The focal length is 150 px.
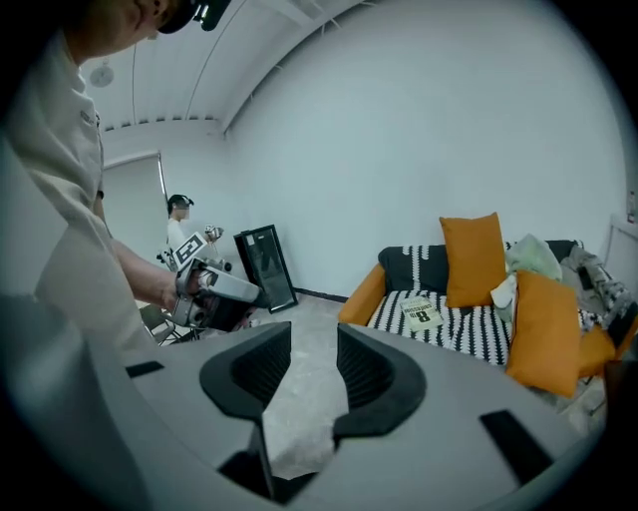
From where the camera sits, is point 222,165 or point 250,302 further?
point 222,165

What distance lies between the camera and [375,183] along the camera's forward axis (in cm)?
96.7

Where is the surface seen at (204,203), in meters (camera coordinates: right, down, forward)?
(-1.504, -0.674, 1.658)

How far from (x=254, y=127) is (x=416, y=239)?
2.138 m

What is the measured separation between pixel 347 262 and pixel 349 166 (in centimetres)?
80.4

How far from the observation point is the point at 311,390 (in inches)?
30.44

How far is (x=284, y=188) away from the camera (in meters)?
1.494

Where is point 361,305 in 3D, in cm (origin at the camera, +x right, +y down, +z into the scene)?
(22.6, 27.6, 76.6)

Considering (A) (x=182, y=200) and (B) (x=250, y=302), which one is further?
(A) (x=182, y=200)

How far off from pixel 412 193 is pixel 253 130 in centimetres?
192.9

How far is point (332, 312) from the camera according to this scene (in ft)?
4.984

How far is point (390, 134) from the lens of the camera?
0.783 metres

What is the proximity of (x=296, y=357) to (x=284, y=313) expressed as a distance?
69.0cm

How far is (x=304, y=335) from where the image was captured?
129.8 cm

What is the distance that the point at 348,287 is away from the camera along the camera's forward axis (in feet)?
4.666

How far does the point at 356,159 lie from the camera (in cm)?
98.4

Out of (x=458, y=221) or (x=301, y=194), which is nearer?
(x=458, y=221)

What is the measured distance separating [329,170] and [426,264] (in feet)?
3.332

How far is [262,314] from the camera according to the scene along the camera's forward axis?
5.805 ft

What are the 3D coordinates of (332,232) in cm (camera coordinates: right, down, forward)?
(12.0, -19.7, 132.5)

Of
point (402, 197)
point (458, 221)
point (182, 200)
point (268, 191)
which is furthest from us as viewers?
point (268, 191)

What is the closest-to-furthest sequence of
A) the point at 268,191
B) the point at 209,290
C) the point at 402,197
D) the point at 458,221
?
the point at 209,290 → the point at 458,221 → the point at 402,197 → the point at 268,191

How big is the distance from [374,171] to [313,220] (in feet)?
2.259
